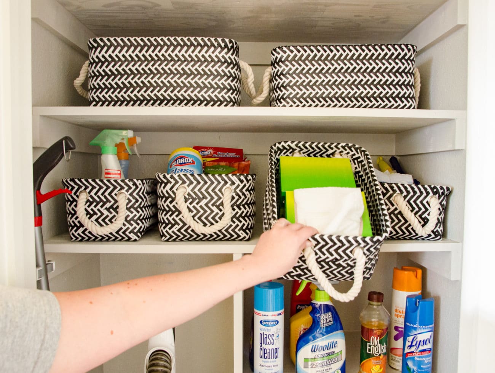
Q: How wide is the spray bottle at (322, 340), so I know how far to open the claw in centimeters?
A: 10.5 centimeters
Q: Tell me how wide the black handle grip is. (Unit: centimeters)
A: 3.6 centimeters
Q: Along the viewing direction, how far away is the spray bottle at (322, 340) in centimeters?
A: 116.9 centimeters
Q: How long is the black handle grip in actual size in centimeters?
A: 17.0 centimeters
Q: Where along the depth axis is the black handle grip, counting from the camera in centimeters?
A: 101.9 centimeters
